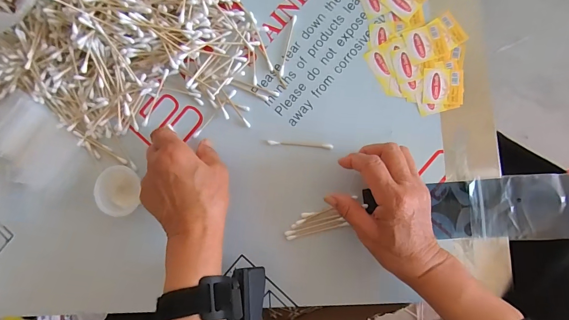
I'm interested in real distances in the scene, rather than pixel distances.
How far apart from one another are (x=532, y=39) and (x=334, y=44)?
73.0 centimetres

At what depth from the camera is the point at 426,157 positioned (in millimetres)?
343

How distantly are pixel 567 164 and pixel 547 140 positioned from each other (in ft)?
0.22

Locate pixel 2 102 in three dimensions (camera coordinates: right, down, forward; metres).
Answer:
(-0.341, -0.069, 0.399)

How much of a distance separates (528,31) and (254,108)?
2.725ft

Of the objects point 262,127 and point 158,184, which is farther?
point 262,127

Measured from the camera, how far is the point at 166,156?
29.7 centimetres

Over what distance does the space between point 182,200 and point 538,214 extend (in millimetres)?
357

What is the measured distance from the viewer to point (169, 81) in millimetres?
382

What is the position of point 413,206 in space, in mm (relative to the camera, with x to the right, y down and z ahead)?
(114, 42, 276)

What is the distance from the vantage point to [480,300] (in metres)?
0.26

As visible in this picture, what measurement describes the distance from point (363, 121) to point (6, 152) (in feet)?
1.37

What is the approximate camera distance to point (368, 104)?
35.5 centimetres

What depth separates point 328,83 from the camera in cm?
36.4

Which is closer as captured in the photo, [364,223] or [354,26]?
[364,223]

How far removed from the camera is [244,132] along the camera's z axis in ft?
1.21

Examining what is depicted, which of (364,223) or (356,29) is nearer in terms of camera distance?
(364,223)

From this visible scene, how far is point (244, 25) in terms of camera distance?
0.38 meters

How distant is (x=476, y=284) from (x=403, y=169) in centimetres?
11.6

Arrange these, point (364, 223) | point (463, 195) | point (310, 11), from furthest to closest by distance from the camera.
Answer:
point (310, 11), point (463, 195), point (364, 223)

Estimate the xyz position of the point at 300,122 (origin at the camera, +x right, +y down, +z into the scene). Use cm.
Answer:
(1.8, -4.3, 36.6)

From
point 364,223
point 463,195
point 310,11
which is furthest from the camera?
point 310,11

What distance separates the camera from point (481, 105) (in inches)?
13.35
